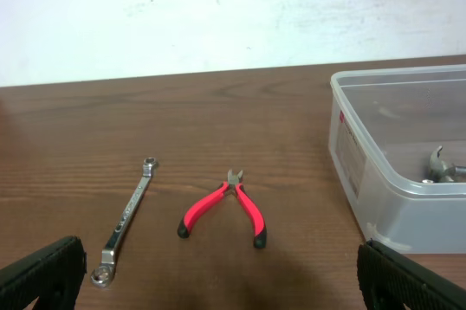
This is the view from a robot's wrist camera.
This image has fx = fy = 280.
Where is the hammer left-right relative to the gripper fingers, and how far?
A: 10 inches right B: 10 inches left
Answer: A: 10 inches right
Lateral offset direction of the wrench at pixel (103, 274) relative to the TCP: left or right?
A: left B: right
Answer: A: left
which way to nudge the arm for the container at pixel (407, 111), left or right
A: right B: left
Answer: A: right
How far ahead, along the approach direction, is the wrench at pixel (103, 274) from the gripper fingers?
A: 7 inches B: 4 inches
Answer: B: 4 inches
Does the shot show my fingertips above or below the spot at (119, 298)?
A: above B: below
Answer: A: above
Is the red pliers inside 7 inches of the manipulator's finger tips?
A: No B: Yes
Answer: A: No
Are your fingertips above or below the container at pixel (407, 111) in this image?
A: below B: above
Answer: A: below
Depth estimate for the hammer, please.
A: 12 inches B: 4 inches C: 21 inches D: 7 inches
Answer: A: 12 inches
